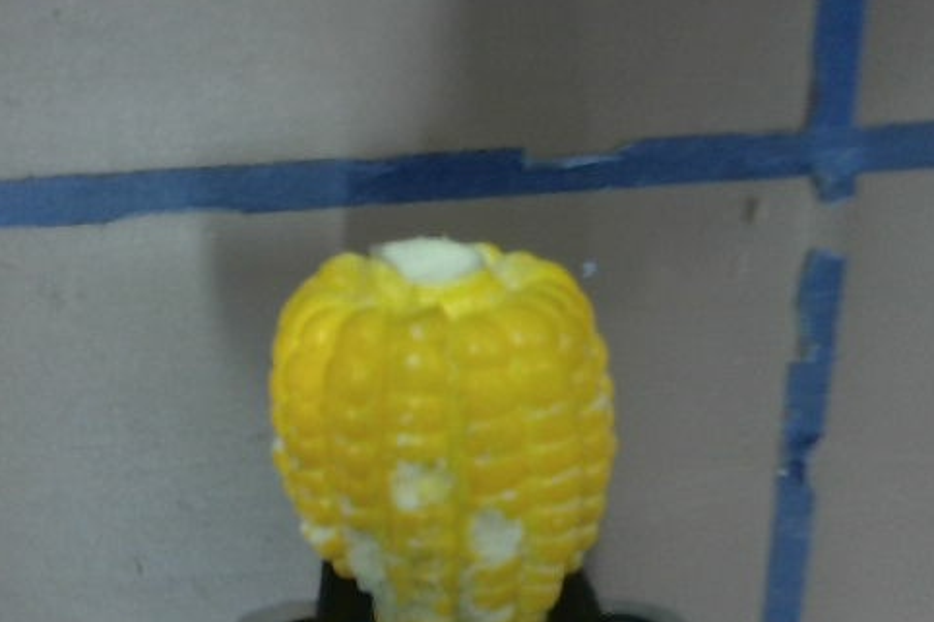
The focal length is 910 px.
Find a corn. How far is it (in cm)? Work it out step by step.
Pixel: (446, 448)
Edge pixels: (280, 471), (609, 471)
Span in the image = 609 - 280 = 329 px
Physical span ≈ 4.9 cm
Depth = focal length · physical span / span in the image = 910 · 4.9 / 329 = 13.6 cm
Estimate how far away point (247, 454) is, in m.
0.21
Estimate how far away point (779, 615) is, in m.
0.23
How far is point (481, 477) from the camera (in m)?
0.12
